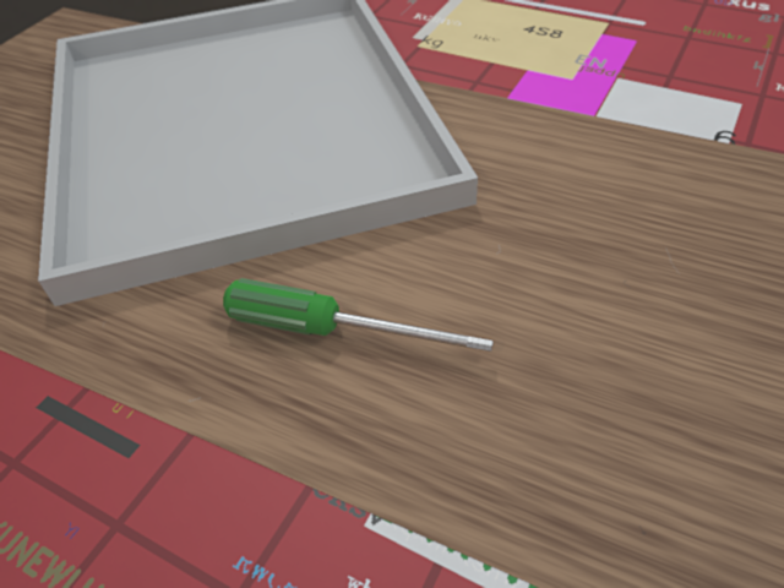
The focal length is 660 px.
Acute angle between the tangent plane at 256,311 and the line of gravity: 37 deg
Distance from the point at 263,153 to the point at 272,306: 12.9 centimetres
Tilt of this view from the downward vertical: 42 deg
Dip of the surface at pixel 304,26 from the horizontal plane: 0 deg
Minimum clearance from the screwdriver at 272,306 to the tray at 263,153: 2.5 centimetres
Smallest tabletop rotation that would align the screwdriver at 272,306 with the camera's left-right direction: 15 deg
